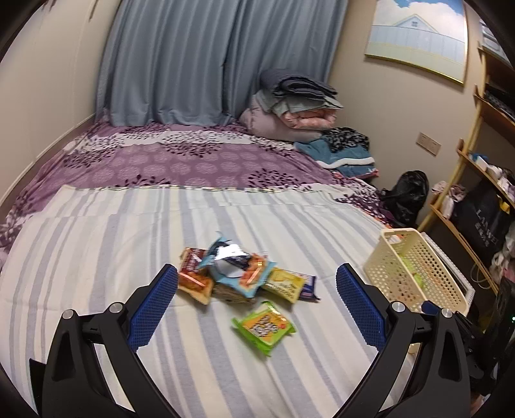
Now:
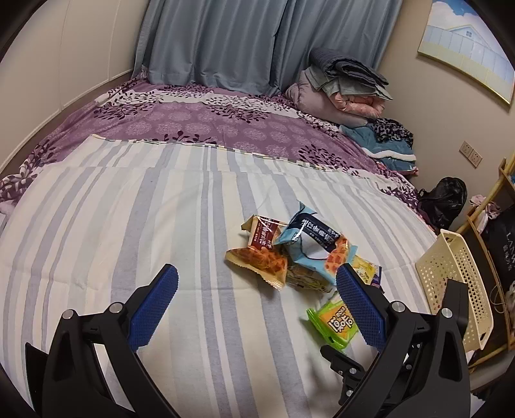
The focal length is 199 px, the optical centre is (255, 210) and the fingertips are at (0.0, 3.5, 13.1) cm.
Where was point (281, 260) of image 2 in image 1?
[205, 281]
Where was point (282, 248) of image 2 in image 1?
[207, 271]
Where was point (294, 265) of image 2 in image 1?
[218, 284]
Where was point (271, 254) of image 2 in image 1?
[197, 277]
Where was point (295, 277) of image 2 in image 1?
[222, 293]
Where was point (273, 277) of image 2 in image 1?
[200, 294]
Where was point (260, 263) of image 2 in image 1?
[189, 285]
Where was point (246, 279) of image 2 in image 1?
[184, 298]
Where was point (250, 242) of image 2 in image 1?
[181, 269]
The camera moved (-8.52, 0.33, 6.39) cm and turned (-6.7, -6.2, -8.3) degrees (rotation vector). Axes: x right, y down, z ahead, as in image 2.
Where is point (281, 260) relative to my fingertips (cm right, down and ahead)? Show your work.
Match in image 1: (205, 281)
Lens distortion: too large to triangulate
Estimated depth ≈ 22.6 cm
Right of the camera ≈ 3.0 cm
Down from the camera ≈ 5.9 cm
From the fingertips = (right, down, depth) − fingertips = (3.0, 5.9, 22.6) − (0.0, 3.5, 13.1) = (3.0, 2.4, 9.5) cm
If I closed now, would that point be between the fingertips? no
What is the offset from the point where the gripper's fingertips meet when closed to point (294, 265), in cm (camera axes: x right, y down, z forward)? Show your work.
Match in image 1: (218, 284)
Lens distortion: too large to triangulate
Estimated depth ≈ 23.4 cm
Right of the camera ≈ 4.8 cm
Down from the camera ≈ 6.7 cm
From the fingertips = (right, down, depth) − fingertips = (4.8, 6.7, 23.4) − (0.0, 3.5, 13.1) = (4.8, 3.2, 10.3) cm
If I closed now, would that point be between the fingertips? no
